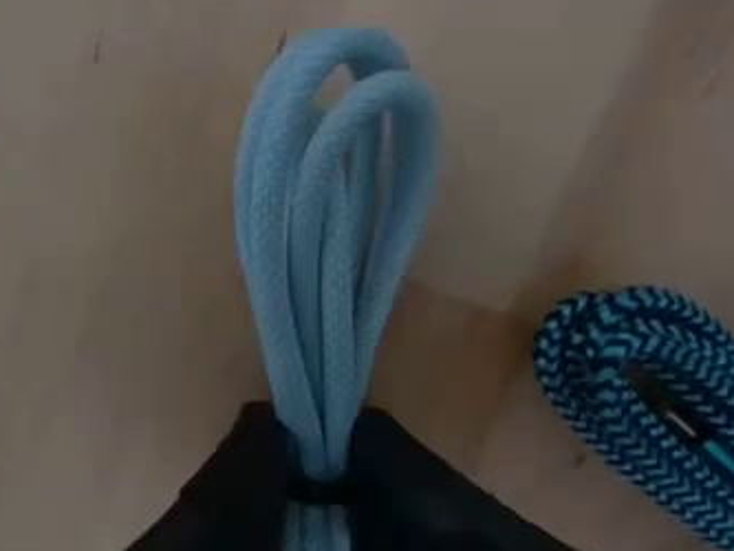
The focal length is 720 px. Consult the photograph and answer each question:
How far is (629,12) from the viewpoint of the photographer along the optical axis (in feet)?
0.33

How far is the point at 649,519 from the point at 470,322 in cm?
4.6

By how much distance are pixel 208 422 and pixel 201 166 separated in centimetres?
3.6

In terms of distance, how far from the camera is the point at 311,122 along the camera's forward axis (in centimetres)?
9.0

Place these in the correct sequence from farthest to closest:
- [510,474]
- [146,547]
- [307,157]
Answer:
[510,474], [307,157], [146,547]

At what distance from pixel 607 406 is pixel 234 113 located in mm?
63

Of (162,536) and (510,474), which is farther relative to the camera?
(510,474)

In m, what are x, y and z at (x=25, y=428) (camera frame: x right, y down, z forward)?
(-0.049, 0.022, 0.096)

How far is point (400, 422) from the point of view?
0.11 m

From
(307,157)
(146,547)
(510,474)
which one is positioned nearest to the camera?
(146,547)

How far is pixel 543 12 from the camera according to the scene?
3.90 inches

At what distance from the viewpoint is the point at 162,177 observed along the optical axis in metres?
0.09

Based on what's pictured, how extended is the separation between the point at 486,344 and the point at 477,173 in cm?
2.5

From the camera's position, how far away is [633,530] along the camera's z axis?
11.8 cm

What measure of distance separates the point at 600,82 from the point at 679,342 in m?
0.04

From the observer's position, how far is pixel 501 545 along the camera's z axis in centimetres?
6.7

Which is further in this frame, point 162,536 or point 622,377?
point 622,377

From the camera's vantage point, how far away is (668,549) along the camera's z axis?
0.12 meters

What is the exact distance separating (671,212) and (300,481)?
6.4 cm

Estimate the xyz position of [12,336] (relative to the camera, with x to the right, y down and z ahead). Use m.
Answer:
(-0.049, 0.008, 0.093)

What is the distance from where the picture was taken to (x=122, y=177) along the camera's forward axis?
0.09 meters

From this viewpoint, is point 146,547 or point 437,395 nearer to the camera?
point 146,547

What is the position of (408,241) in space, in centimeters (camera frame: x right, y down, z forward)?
(0.5, -0.4, 9.5)
